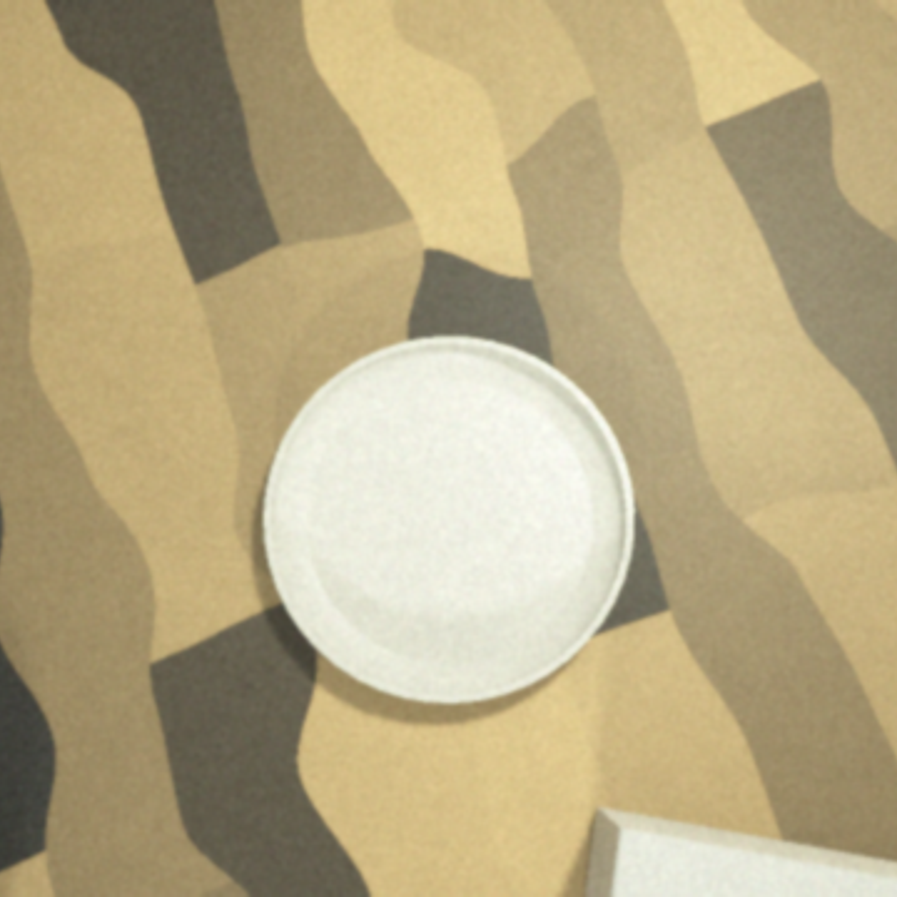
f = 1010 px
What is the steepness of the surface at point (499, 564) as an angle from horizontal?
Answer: 0°
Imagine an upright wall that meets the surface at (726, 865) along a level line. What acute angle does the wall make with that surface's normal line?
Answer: 0°
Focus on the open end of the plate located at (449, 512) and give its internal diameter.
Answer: 12.7 centimetres
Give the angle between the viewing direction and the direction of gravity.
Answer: 13°
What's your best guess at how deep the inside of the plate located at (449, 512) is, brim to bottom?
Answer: 1.2 centimetres
